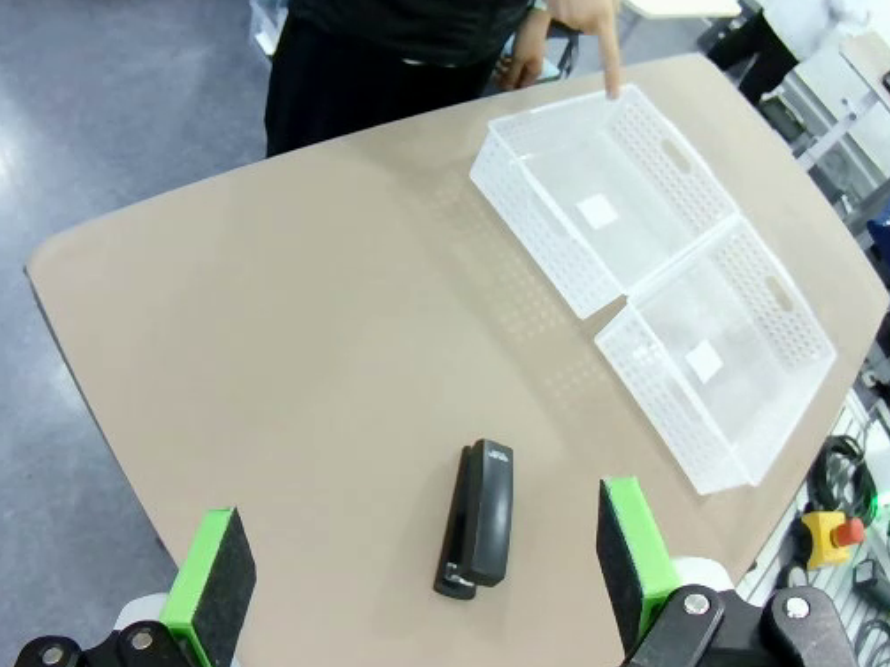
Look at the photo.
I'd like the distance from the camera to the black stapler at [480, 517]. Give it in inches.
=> 17.1
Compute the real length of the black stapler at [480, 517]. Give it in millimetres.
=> 121
